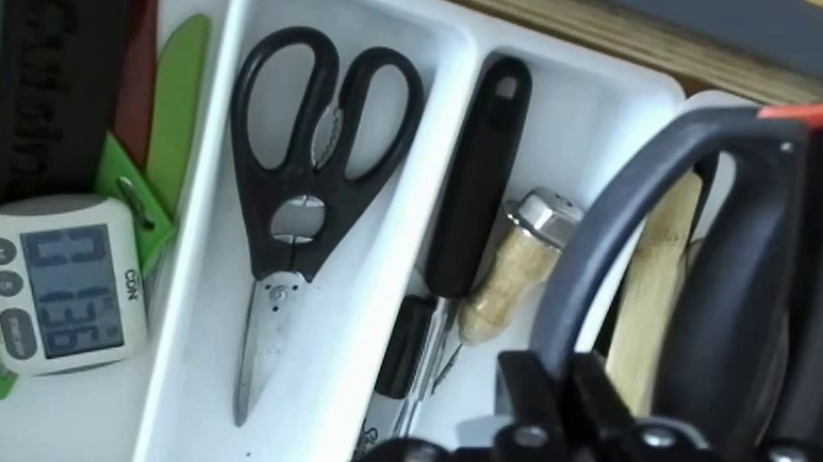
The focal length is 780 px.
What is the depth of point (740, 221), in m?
0.161
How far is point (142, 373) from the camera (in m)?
0.384
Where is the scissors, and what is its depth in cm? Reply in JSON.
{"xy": [302, 188], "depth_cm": 34.1}
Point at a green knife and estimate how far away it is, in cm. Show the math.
Pixel: (184, 50)
Edge pixels: (159, 202), (188, 18)
Apparent size = sqrt((188 - 159)**2 + (202 - 18)**2) = 186 px
Physical size ~ 7.9 cm
Depth = focal length * physical size / apparent size = 780 * 7.9 / 186 = 33.1 cm
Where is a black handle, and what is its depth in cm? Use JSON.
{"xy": [496, 116], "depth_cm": 35.0}
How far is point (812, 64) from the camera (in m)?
0.279
